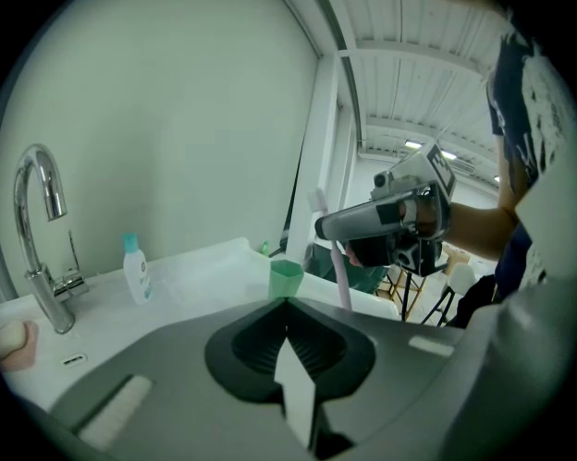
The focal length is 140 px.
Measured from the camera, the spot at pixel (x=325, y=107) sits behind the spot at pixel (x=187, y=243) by 474 millimetres.
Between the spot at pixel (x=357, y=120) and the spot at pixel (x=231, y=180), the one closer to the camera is the spot at pixel (x=231, y=180).
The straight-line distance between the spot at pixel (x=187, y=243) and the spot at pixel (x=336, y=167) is 1993 millimetres.
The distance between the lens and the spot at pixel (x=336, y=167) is 1854 millimetres.
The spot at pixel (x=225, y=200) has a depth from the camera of 610 millimetres.
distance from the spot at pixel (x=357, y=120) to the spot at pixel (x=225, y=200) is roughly 2840 millimetres
